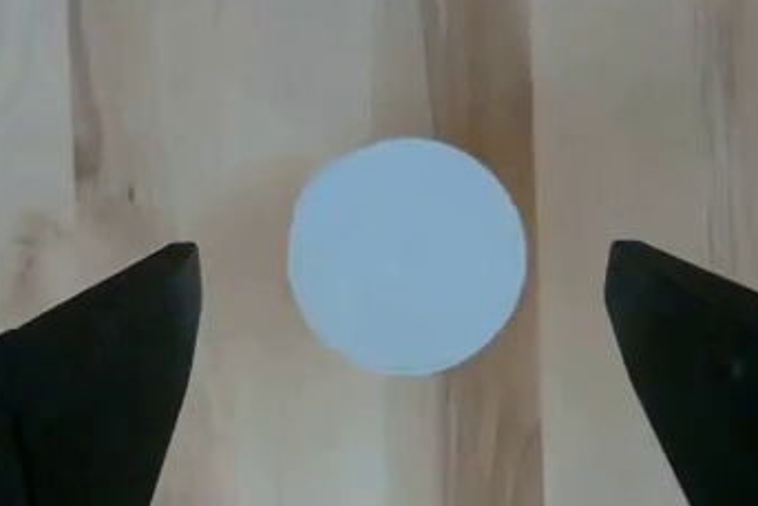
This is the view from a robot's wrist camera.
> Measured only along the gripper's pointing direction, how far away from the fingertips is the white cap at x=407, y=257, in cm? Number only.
2.2
